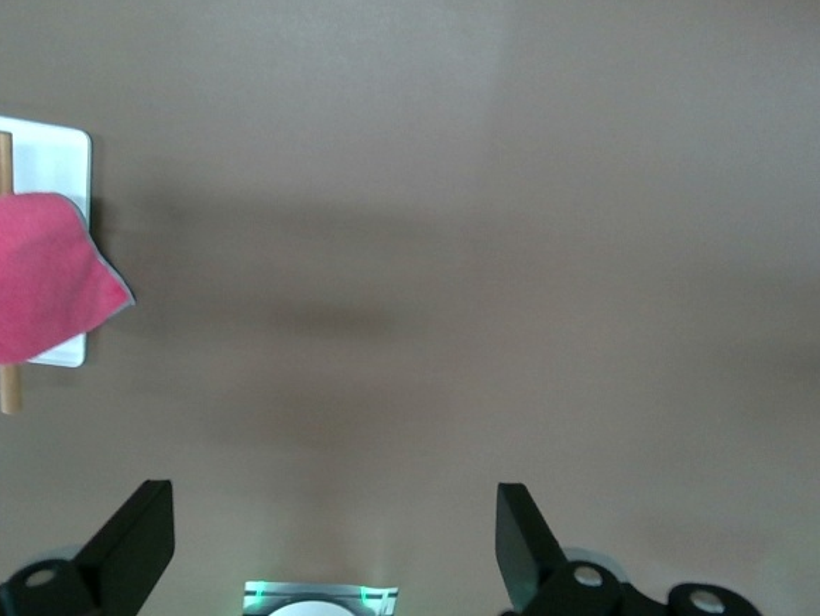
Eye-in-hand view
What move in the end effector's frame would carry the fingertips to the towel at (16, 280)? 27.5 cm to the left, 4.0 cm up and 27.3 cm forward
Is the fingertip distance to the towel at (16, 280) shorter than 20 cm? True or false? false
